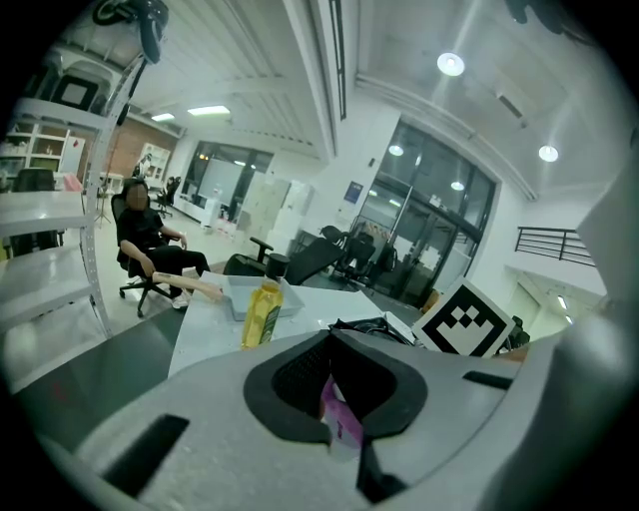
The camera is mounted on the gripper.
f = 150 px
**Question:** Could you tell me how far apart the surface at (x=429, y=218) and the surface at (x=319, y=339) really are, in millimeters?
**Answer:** About 4236 mm.

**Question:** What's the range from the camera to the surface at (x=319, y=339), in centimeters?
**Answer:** About 9.0 cm.

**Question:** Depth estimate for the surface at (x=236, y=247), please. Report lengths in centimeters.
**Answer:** About 309.7 cm.

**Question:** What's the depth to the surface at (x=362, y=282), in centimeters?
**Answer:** About 349.6 cm.

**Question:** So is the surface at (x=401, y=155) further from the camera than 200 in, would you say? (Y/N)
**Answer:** N.

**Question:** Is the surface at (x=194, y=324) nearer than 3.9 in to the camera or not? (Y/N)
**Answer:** N.

